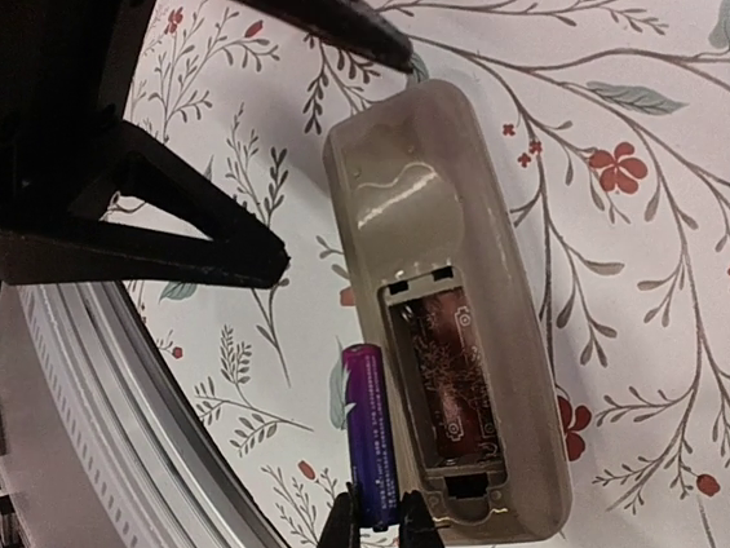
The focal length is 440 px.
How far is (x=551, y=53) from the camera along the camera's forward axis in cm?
11.3

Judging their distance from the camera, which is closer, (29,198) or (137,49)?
(29,198)

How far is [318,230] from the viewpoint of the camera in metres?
0.154

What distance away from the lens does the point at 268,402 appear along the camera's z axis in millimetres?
165

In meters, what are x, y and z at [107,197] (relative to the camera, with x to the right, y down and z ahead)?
(-0.077, -0.023, 0.116)

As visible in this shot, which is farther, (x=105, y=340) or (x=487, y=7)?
(x=105, y=340)

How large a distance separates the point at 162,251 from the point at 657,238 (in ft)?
0.416

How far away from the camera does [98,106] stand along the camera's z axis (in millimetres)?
109

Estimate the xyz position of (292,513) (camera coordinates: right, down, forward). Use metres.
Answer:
(-0.030, 0.097, 0.159)

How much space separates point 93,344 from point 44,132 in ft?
0.646

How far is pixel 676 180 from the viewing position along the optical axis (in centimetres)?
9.5

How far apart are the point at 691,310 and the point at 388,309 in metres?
0.082

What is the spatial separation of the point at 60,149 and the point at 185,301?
0.334 feet

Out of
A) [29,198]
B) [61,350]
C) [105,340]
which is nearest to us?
[29,198]

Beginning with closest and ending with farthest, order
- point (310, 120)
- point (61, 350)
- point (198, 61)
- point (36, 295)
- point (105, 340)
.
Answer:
point (310, 120) < point (198, 61) < point (105, 340) < point (61, 350) < point (36, 295)

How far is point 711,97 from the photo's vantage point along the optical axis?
0.089 m

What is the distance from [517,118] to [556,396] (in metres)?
0.079

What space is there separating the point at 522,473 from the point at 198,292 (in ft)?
0.498

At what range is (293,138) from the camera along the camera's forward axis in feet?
0.530

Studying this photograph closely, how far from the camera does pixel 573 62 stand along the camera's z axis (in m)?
0.110

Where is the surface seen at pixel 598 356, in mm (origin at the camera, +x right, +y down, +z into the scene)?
(63, 22, 106)

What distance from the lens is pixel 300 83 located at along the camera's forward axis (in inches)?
6.35

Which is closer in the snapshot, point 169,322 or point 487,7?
point 487,7
